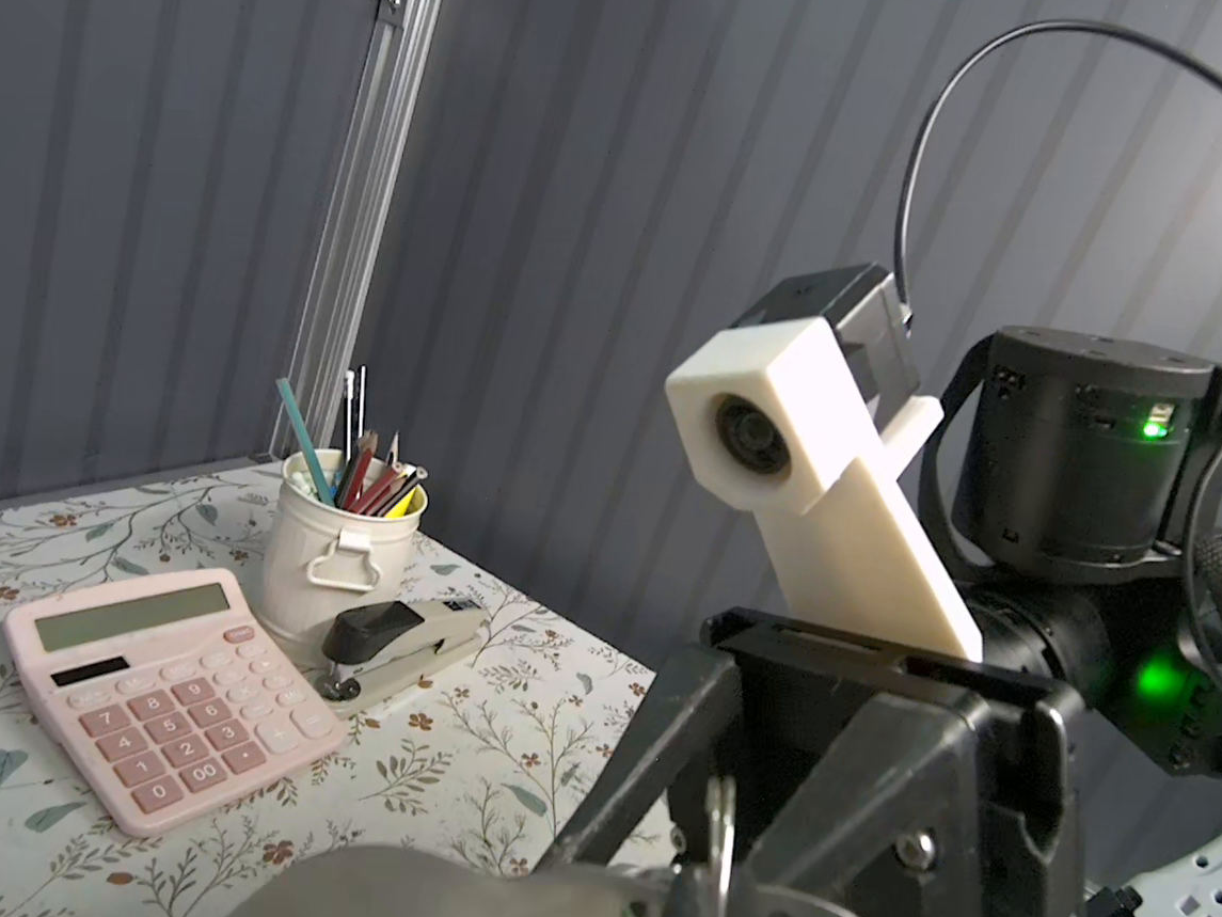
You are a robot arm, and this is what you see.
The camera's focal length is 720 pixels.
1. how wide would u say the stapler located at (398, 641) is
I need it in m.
0.059
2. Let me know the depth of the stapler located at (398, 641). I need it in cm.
48.4
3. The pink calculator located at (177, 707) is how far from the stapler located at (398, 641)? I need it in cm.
12.3
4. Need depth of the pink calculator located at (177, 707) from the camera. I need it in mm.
397
